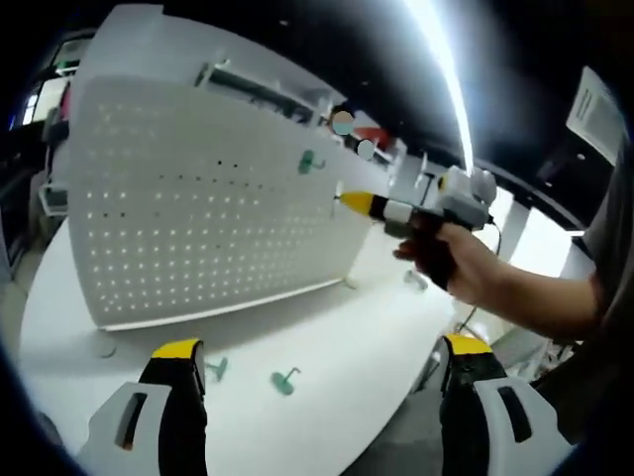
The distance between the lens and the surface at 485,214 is 7.2 in.
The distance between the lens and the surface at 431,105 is 105.2 in.
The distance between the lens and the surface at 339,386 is 12.2 in.
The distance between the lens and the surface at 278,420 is 8.5 in.
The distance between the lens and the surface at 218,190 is 10.5 in.
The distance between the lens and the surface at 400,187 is 186.8 in.
